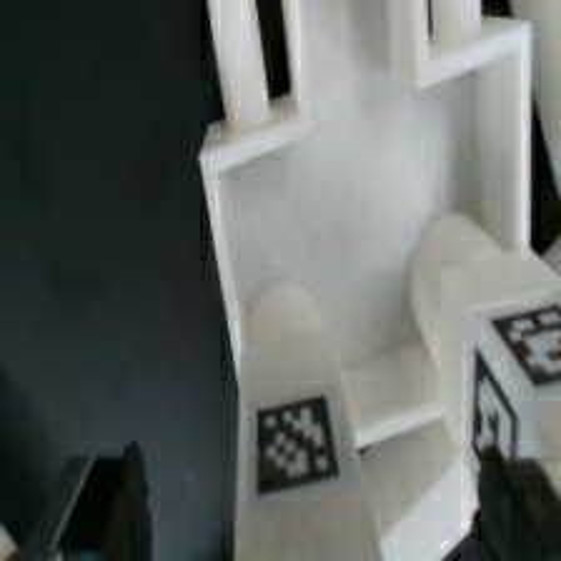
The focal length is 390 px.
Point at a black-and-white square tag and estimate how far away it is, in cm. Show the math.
Pixel: (294, 442)
Edges: (258, 451), (332, 436)
Span in pixels = sqrt((332 - 258)^2 + (451 - 436)^2) = 76 px
Physical span: about 1.9 cm
Distance = focal length * physical span / span in pixels = 390 * 1.9 / 76 = 9.8 cm
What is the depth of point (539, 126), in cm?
15.3
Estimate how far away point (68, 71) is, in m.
0.138
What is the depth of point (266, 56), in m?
0.140
